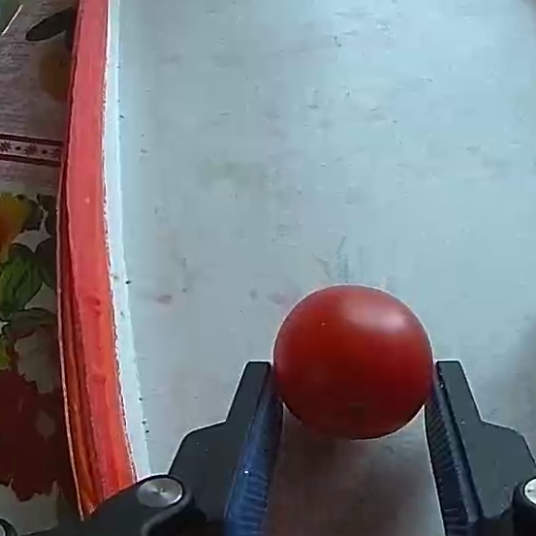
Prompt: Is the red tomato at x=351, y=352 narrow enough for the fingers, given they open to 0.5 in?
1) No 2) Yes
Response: 1

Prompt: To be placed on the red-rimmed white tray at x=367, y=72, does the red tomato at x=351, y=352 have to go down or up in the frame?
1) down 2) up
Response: 2

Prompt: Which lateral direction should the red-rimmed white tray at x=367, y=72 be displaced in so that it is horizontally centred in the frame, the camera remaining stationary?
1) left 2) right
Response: 1

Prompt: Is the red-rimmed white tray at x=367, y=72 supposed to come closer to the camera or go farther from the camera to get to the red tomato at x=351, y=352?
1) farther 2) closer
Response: 2

